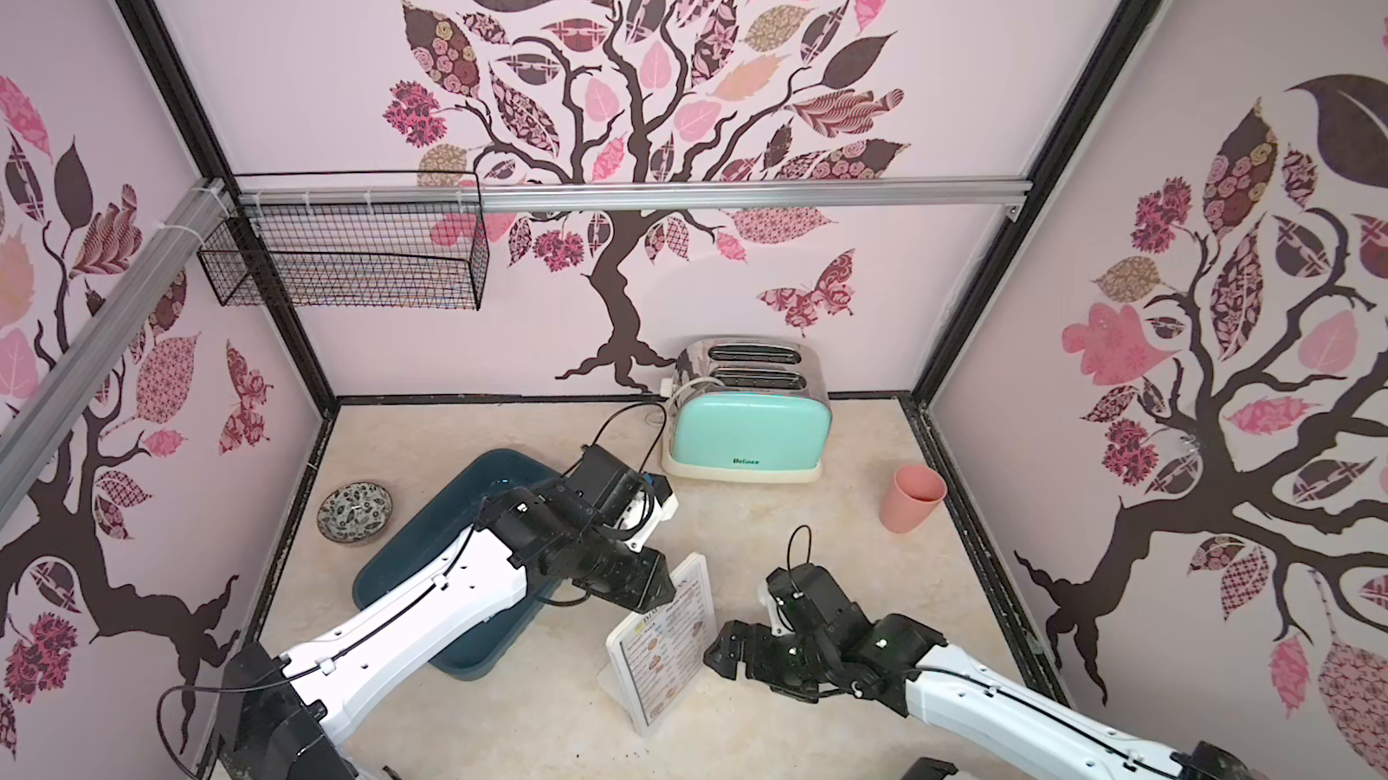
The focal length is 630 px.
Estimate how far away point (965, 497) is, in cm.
114.9
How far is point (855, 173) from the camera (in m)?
0.952
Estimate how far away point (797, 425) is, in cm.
101.5
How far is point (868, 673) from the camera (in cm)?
58.5
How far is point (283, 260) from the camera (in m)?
1.230
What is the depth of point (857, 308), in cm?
116.2
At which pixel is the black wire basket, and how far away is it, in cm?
(301, 240), 96.4 cm
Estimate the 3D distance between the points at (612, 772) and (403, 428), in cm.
71.9
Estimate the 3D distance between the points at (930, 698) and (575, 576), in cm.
33.2
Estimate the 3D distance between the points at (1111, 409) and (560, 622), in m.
0.805
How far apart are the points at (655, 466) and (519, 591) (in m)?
0.629
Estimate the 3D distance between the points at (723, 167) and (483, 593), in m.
0.756
